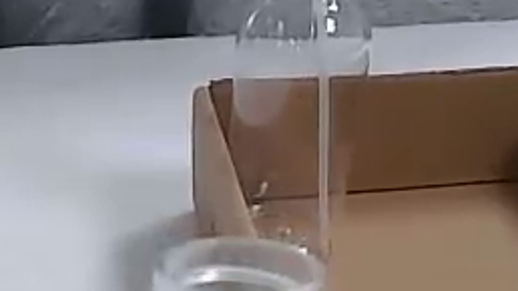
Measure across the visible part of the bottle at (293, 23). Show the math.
Real size ≈ 4.1 cm
Edges: (247, 20), (371, 30)
Size in pixels = sqrt((371 - 247)^2 + (30 - 20)^2) = 124 px
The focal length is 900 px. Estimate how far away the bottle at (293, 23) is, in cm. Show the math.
Distance from the camera = focal length * real size / size in pixels = 900 * 4.1 / 124 = 29.8 cm
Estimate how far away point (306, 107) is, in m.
0.30
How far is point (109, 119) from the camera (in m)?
0.47
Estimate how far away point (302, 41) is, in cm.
29.2
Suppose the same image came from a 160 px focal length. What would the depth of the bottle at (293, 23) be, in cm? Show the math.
Distance from the camera = focal length * real size / size in pixels = 160 * 4.1 / 124 = 5.3 cm
